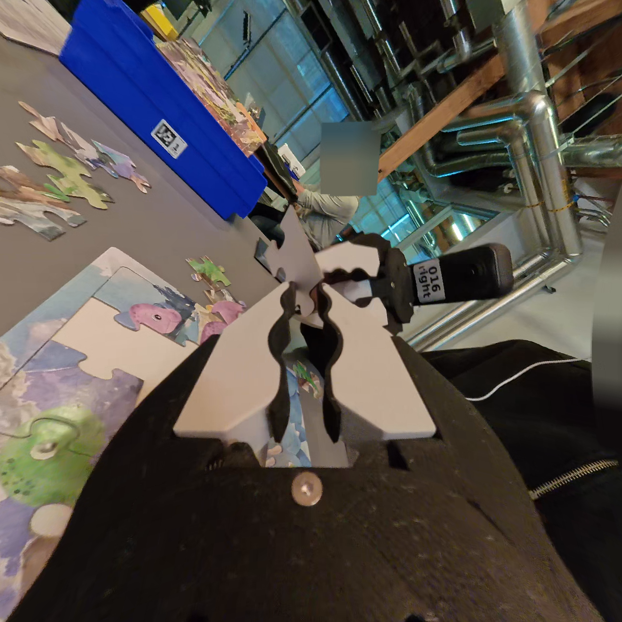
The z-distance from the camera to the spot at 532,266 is 284 cm.
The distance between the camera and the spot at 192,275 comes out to 27 cm.
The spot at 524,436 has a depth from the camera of 26 cm.
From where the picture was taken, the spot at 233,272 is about 35 cm away.
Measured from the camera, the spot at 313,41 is 459 cm away.
